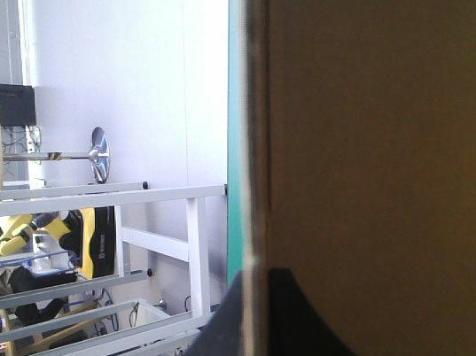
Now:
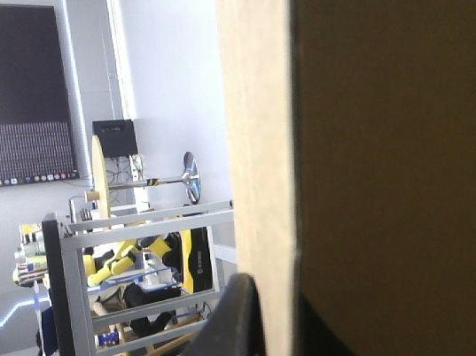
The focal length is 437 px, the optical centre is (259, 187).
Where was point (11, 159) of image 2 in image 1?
out of view
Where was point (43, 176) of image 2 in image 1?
out of view
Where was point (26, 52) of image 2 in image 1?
out of view
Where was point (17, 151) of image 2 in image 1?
out of view
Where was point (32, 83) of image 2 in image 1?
out of view
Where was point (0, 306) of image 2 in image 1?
out of view
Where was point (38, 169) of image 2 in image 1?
out of view
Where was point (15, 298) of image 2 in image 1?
out of view
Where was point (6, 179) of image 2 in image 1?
out of view
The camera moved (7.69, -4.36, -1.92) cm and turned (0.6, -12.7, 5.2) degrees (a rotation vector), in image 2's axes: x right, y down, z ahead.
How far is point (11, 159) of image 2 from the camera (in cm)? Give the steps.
Same point in image 1: out of view, so can't triangulate
Depth by eye ≈ 410.5 cm
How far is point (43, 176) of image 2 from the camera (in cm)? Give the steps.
Same point in image 1: out of view, so can't triangulate
Depth by eye ≈ 423.0 cm
